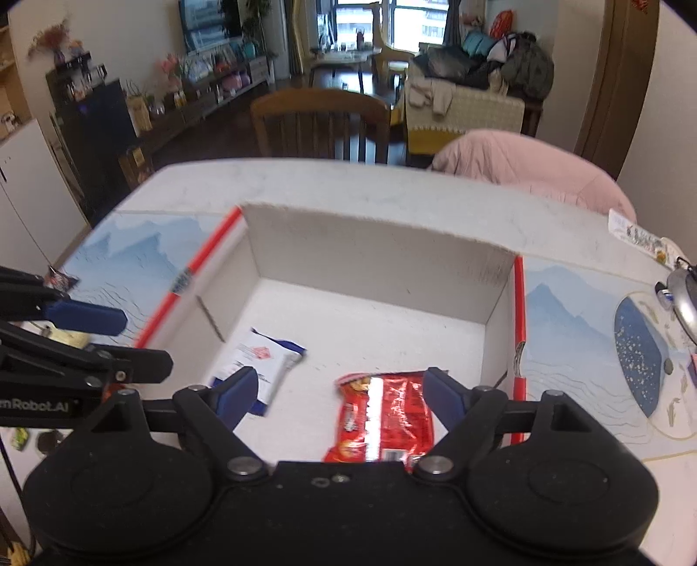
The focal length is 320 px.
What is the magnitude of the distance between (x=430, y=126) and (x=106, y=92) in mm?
2205

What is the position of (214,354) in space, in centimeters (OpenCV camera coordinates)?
(-13.2, 6.0, 31.7)

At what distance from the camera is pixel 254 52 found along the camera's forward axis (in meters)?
3.20

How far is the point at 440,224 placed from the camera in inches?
17.52

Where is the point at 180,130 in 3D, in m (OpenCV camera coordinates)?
(-1.458, -1.499, 2.385)

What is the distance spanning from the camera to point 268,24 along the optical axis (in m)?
3.14

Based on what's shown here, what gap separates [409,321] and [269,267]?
170mm

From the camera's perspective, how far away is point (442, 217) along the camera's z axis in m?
0.45

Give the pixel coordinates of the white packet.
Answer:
(262, 362)

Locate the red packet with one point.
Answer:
(384, 418)

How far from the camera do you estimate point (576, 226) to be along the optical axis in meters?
0.44

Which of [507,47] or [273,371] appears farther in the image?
[507,47]

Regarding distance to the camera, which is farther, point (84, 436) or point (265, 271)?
point (265, 271)

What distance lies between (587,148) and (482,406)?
7.546 ft

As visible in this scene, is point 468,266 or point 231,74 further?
point 231,74

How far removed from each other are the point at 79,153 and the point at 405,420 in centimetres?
246.7

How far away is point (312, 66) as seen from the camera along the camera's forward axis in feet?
8.91

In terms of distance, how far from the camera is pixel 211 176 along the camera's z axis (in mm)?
575

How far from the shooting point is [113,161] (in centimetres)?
178.9
